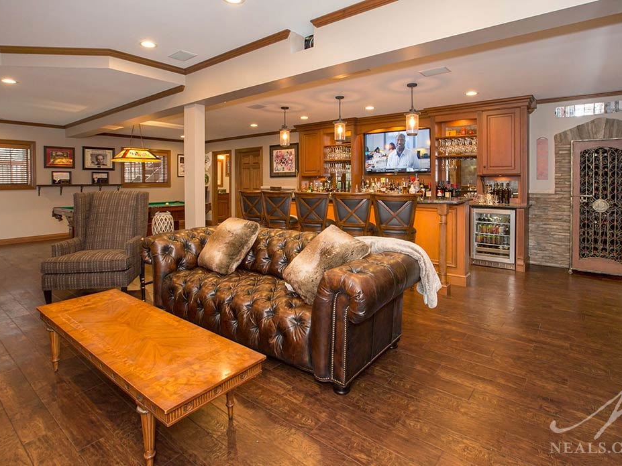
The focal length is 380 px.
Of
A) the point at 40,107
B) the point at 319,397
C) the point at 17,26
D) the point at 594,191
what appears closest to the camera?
the point at 319,397

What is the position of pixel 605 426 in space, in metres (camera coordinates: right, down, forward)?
(1.52, 1.00, 1.94)

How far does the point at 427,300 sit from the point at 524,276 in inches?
130

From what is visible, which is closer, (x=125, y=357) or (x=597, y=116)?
(x=125, y=357)

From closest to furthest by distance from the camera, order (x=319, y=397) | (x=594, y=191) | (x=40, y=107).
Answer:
(x=319, y=397) < (x=594, y=191) < (x=40, y=107)

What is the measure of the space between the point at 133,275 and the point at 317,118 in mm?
4916

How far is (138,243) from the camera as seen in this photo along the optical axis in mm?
4228

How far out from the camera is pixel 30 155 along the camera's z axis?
27.4 feet

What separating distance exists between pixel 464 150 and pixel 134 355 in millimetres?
5985

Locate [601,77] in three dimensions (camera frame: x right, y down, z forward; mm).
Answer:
(3574, -1914, 4621)

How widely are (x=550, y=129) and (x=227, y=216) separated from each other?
825cm

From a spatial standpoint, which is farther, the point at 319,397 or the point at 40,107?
the point at 40,107

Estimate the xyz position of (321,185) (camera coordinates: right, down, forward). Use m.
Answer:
(0.24, -1.05, 8.38)

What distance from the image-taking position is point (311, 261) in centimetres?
252

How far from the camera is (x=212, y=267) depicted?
318 cm

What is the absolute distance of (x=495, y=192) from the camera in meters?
6.01

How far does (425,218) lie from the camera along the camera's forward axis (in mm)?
4627

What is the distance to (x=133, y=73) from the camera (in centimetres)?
443

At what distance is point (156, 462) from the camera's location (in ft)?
5.60

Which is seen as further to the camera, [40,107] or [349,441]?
[40,107]

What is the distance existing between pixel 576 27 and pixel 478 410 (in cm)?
330

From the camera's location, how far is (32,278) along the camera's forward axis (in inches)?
199

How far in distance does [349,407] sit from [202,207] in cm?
368
